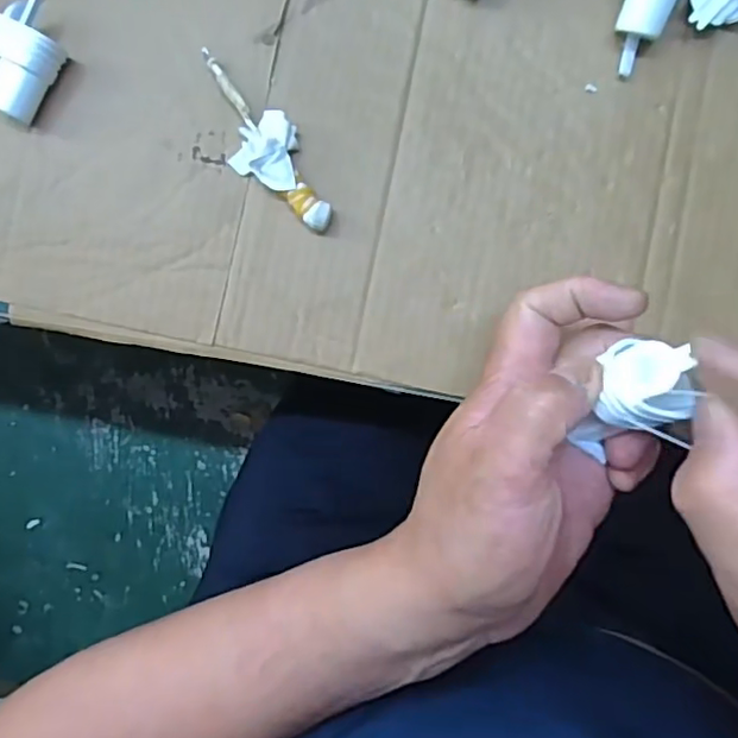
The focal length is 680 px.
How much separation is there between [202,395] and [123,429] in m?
0.139

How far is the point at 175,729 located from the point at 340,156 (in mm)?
276

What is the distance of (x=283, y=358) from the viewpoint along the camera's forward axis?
344 mm

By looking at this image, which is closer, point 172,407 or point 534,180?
point 534,180

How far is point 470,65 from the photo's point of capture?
0.343 m

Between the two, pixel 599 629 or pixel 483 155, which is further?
pixel 599 629

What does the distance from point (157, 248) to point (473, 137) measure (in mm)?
171

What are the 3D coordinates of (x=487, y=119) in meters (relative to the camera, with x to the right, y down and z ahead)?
(0.060, -0.127, 0.343)

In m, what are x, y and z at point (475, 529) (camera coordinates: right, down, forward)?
(0.037, 0.056, 0.247)

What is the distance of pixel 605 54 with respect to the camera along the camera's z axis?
34.1cm

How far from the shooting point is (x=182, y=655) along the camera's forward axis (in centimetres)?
30.7

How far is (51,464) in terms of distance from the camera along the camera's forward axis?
106.9cm

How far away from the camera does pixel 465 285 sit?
0.343 meters

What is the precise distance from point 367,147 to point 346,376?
0.384 feet

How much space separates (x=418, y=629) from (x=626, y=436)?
112 mm

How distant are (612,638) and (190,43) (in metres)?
0.379

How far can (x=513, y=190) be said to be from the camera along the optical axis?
34.3 cm

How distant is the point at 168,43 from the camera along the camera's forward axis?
0.335 metres

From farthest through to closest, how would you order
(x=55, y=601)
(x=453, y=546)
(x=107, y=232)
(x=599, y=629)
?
(x=55, y=601)
(x=599, y=629)
(x=107, y=232)
(x=453, y=546)

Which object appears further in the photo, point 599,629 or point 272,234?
point 599,629

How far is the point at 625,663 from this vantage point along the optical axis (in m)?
0.370

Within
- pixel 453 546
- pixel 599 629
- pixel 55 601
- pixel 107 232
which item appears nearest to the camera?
pixel 453 546

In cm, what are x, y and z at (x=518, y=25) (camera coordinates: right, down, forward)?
(7.6, -17.5, 34.1)
